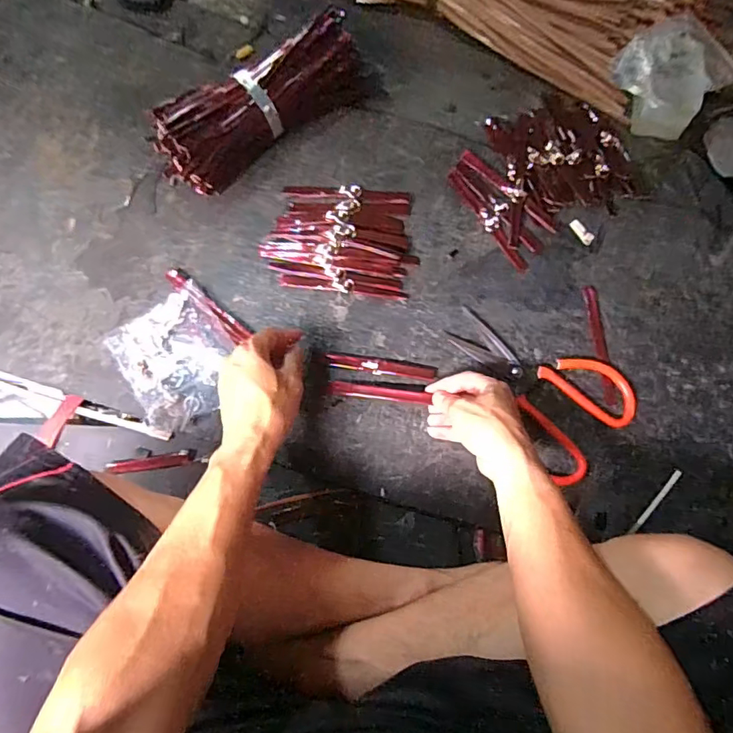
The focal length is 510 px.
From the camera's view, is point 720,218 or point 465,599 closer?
point 465,599

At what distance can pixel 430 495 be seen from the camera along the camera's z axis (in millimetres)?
533

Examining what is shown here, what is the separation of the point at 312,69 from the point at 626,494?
22.77 inches

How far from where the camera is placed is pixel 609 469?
52.7 centimetres

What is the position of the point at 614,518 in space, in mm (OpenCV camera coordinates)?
(269, 166, 519)

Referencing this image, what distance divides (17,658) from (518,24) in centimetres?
81.7

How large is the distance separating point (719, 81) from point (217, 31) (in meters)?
0.59

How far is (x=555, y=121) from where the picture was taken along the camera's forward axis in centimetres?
63.0

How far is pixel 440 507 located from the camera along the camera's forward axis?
533 millimetres

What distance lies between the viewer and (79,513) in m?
0.36

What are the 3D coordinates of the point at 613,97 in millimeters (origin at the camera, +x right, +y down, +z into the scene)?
(301, -321, 636)

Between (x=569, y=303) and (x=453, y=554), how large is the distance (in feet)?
1.02

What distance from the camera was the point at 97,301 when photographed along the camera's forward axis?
587 mm

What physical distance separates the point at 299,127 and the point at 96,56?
25.5cm

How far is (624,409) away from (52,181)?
26.64 inches

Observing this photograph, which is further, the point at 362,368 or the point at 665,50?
the point at 665,50

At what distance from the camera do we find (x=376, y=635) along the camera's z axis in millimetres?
428

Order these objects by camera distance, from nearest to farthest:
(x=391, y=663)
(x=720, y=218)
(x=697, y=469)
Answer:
(x=391, y=663)
(x=697, y=469)
(x=720, y=218)

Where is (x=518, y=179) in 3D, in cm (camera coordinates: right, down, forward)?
(17.4, -20.8, 59.4)

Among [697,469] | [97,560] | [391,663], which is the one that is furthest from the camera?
[697,469]

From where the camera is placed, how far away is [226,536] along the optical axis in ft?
1.20

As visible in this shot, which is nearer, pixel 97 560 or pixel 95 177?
pixel 97 560

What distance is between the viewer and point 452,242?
590 mm
